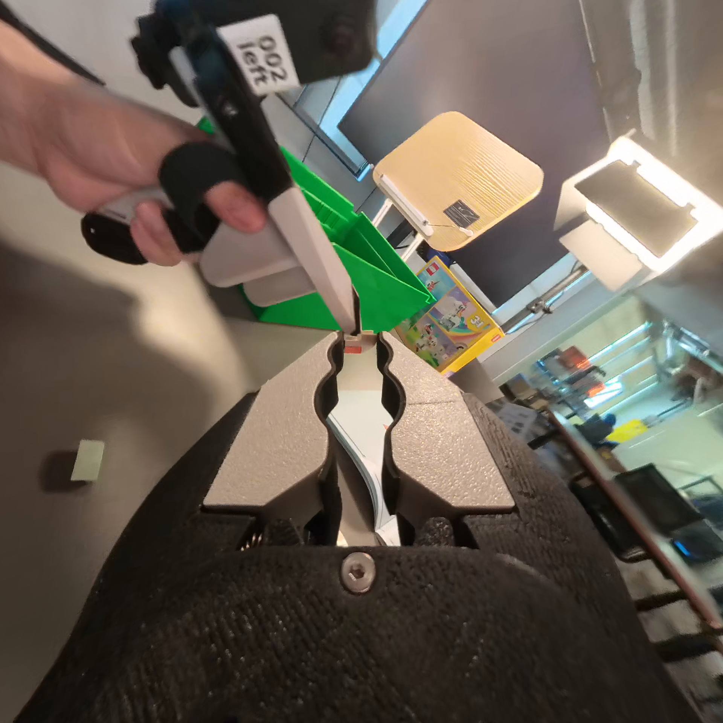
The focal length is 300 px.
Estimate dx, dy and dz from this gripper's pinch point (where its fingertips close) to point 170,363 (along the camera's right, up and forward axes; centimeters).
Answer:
(-11.8, -1.5, 3.5)

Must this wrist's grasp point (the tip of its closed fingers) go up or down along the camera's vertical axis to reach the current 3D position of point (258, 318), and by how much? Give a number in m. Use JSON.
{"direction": "up", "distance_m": 0.026}

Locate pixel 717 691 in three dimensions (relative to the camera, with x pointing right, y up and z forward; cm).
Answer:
(357.9, -332.2, 305.0)

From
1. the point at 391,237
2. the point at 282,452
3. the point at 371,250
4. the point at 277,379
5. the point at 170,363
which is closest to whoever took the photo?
the point at 282,452

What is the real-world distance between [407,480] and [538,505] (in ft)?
0.090

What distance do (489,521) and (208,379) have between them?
189 mm

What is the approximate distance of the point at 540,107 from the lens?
1.450 m

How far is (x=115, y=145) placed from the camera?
133 mm

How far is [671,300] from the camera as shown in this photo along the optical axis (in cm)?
408.0

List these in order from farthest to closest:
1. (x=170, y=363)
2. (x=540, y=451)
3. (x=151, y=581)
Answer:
1. (x=540, y=451)
2. (x=170, y=363)
3. (x=151, y=581)

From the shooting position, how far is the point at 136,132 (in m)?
0.132

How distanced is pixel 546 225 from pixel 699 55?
73.01 inches

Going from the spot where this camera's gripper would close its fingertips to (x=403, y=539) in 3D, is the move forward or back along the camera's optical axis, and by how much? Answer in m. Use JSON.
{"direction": "forward", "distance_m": 0.069}

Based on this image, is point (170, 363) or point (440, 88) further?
point (440, 88)

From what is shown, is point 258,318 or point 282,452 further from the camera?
point 258,318

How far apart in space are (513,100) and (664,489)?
2903 millimetres

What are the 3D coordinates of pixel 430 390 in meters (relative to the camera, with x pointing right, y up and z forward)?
(0.022, -0.009, 0.097)

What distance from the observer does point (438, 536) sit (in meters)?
0.058

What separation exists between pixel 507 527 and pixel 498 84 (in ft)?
6.213

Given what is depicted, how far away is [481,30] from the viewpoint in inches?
47.41

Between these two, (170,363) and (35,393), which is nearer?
(35,393)

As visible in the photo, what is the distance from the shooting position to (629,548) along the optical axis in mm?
2162

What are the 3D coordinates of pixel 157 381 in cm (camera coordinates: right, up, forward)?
(-11.7, -1.1, 17.5)

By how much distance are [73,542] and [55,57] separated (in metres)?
0.716

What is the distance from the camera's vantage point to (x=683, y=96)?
236.8 cm

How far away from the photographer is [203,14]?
0.146 metres

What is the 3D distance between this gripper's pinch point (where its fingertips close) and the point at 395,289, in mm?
225
